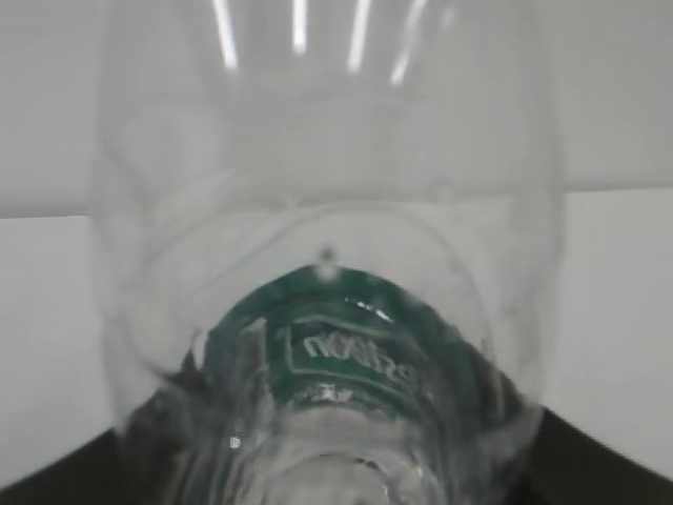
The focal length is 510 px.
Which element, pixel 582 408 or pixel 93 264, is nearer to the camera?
pixel 582 408

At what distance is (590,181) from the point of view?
46.6cm

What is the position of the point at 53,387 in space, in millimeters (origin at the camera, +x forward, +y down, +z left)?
(332, 98, 182)

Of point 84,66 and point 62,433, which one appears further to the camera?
point 84,66

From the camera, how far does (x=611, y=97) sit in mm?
424

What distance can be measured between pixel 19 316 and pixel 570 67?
0.47m

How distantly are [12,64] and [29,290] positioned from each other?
0.20 metres

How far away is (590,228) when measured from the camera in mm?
401

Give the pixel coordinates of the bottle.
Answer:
(325,263)

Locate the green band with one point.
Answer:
[347,351]

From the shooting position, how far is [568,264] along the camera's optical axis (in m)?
0.37

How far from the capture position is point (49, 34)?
1.455 feet

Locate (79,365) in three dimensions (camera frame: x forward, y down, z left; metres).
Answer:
(0.346, 0.088, 0.173)

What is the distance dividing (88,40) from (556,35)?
38.4 cm

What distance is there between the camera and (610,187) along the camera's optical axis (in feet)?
1.47

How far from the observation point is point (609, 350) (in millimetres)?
298

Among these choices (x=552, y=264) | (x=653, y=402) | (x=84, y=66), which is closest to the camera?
(x=653, y=402)

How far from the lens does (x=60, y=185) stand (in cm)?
52.9

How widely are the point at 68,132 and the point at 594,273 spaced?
470mm
